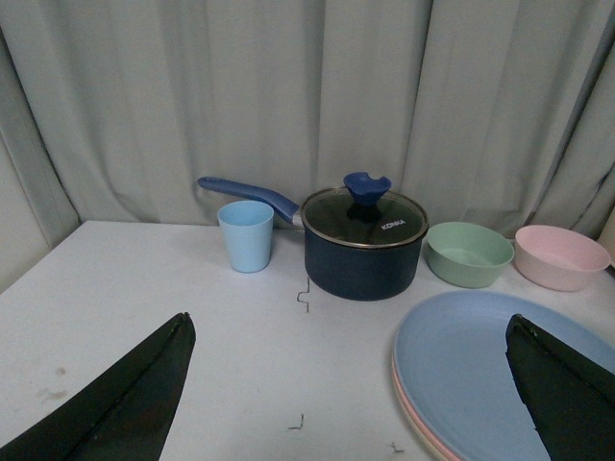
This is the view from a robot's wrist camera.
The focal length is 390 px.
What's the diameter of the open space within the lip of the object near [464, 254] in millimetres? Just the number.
109
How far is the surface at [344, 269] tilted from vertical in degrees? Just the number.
5
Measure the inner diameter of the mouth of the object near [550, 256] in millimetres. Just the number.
114
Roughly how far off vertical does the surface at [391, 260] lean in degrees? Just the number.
6
